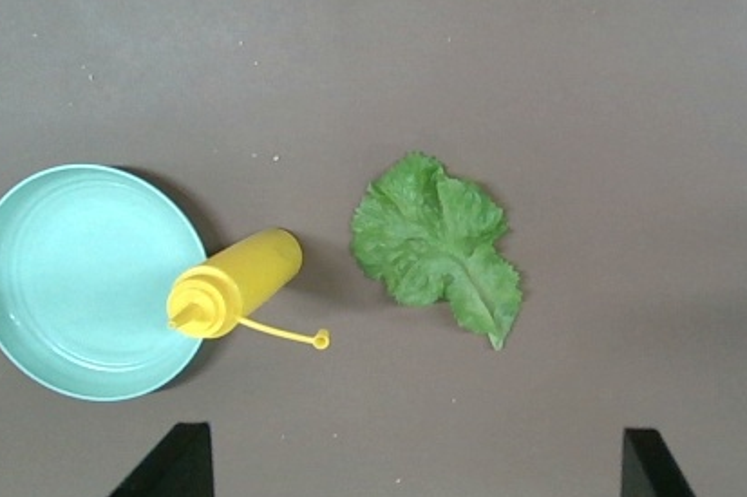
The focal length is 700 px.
Q: How much approach distance remains between the fingertips and the leaf (centimetres)? No need to be exact.
A: That'd be 39 centimetres.
Q: Left or right: where is the yellow squeeze bottle relative to the jaws?
A: Left!
